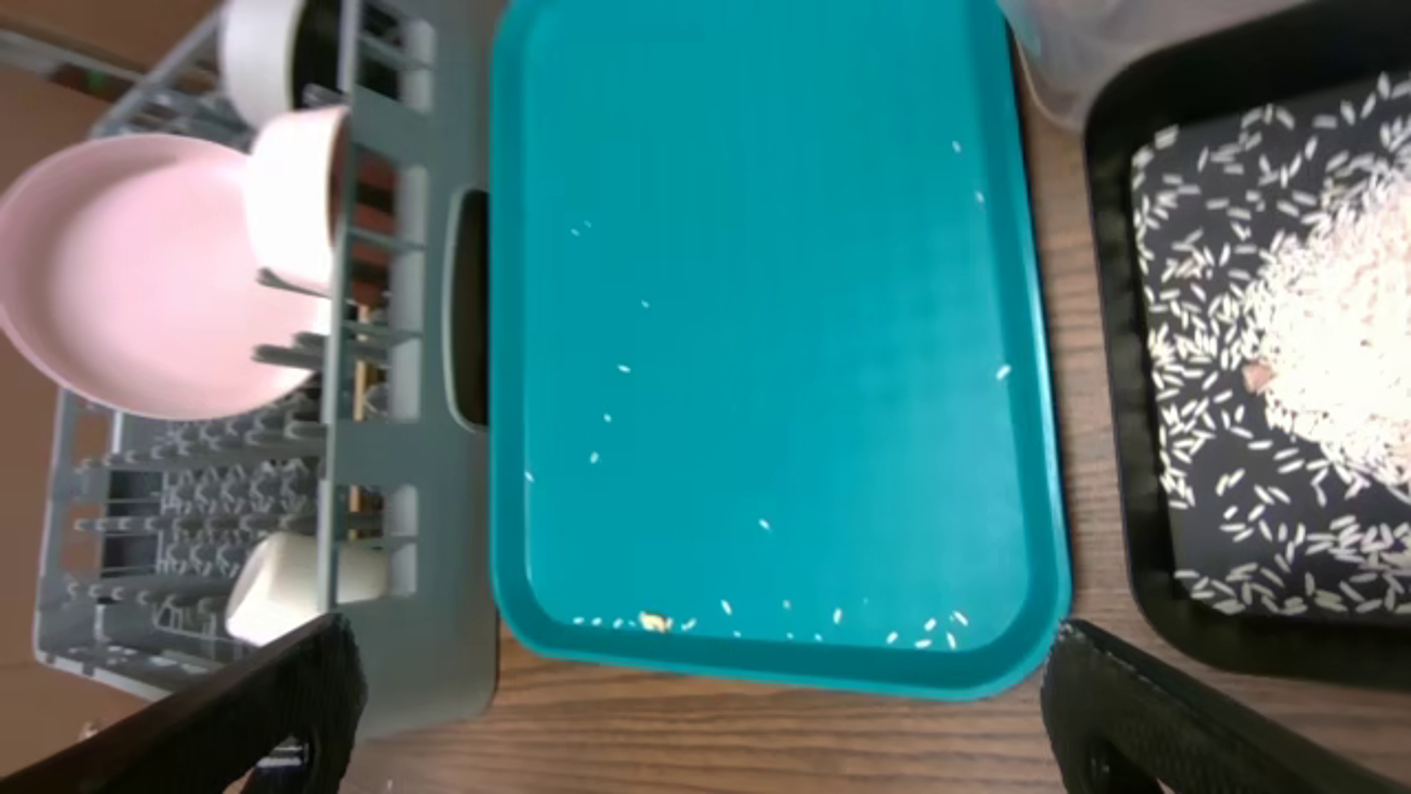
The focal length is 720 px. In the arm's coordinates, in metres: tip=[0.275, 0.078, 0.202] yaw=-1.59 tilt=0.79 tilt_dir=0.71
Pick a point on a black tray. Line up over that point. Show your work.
Black tray: pixel (1264, 627)
Where the gripper would land: (1011, 549)
Gap right in the image: about 0.073 m
Gap up in the image: about -0.020 m
Image right, in the arm's axes = (cos(yaw), sin(yaw)) = (cos(-1.59), sin(-1.59)) = (-0.019, -1.000)
Image up, in the arm's axes = (-sin(yaw), cos(yaw)) = (1.000, -0.019)
Move = gap right * image right + gap up * image up = 0.073 * (-0.019, -1.000) + (-0.020) * (1.000, -0.019) = (-0.021, -0.073) m
Target = tip + move = (0.275, 0.078) + (-0.021, -0.073) = (0.254, 0.005) m
Distance to move = sqrt((-0.021)^2 + (-0.073)^2) = 0.076 m
Lined up before the move (within 0.02 m)? 0.076 >= 0.02, so no
